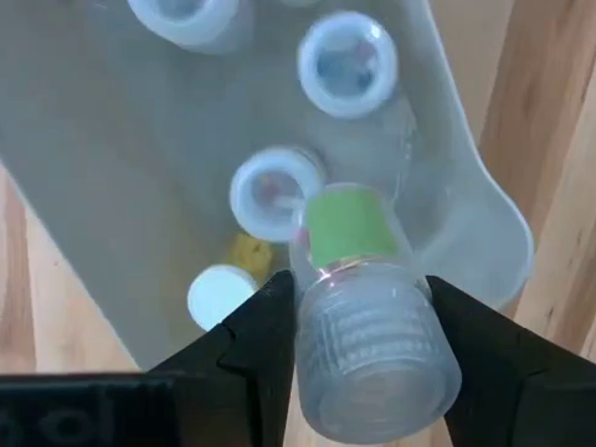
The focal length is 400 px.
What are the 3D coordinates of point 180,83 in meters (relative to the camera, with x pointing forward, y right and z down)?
(0.204, -0.058, -0.069)

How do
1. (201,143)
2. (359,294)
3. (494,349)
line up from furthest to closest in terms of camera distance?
(201,143), (359,294), (494,349)

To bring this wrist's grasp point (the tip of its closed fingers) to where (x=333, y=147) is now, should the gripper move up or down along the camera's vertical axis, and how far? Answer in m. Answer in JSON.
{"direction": "up", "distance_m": 0.059}

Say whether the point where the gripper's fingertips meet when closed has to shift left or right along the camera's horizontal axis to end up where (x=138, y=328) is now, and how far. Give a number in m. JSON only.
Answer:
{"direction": "left", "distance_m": 0.087}

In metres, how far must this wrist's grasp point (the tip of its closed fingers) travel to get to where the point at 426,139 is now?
0.12

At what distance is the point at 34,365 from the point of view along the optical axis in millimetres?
267

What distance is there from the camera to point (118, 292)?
0.583 feet

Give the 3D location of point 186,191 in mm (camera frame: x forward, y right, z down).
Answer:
(218, -58, -17)

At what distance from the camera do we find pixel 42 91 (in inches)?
6.68

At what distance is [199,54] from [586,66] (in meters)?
0.19

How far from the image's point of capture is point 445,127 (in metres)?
0.19

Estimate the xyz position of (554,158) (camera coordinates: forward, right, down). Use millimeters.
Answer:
(204, 137, -35)

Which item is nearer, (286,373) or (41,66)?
(286,373)

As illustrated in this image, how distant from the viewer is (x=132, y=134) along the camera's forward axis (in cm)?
20.1

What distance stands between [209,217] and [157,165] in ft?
0.12

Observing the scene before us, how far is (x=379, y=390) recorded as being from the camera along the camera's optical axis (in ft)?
0.26

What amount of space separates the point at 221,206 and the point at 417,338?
159 millimetres

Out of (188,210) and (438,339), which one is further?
(188,210)

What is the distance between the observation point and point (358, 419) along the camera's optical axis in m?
0.08

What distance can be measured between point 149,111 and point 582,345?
0.934ft

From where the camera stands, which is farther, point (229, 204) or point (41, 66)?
point (229, 204)

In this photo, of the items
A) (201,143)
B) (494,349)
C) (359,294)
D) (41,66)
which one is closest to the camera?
(494,349)

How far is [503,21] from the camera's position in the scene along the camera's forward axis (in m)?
0.19

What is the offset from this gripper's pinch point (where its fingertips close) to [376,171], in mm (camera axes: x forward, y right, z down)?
(100, 23, -47)

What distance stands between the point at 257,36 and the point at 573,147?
171mm

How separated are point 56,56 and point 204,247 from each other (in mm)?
108

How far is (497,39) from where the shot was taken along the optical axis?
0.620 ft
